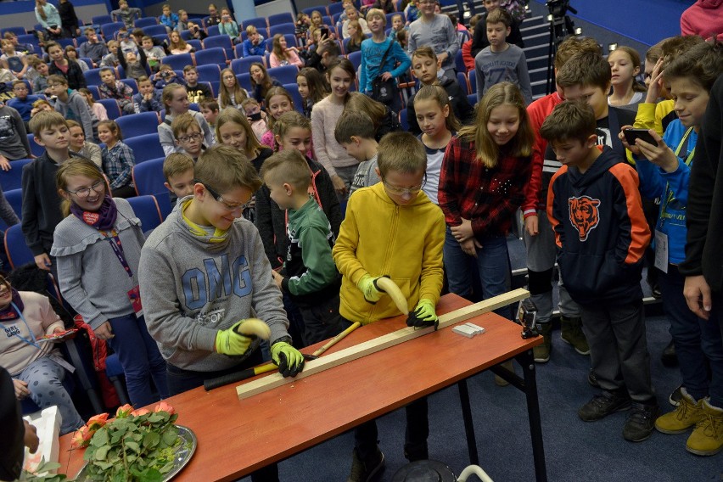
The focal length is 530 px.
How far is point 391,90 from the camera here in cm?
527

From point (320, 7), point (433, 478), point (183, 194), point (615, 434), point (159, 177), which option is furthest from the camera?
point (320, 7)

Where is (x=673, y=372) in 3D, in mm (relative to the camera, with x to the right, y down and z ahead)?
(1666, 701, 2832)

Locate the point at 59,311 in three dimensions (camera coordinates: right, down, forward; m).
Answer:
(-1.75, 0.41, 3.08)

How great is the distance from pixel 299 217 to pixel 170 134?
295cm

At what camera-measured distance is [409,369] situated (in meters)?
1.78

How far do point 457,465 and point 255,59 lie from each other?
25.1 feet

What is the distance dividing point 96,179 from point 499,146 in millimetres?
2061

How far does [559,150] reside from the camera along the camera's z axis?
90.0 inches

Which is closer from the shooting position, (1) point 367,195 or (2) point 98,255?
(1) point 367,195

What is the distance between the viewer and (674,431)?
94.5 inches

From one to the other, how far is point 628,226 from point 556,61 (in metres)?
1.43

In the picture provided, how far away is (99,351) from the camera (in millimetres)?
3092

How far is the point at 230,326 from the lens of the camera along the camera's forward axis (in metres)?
1.99

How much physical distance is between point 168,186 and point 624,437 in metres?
3.02

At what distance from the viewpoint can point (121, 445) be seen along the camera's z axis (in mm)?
1494

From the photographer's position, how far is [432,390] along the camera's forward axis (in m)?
1.68

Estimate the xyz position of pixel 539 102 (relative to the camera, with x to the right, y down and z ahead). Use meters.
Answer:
(0.97, -0.76, 2.89)

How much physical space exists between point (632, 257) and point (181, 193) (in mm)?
2622

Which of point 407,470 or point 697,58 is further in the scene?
point 697,58

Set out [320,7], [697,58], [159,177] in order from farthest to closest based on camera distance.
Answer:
[320,7] > [159,177] > [697,58]

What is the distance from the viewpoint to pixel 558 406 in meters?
2.72

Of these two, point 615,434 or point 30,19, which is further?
point 30,19
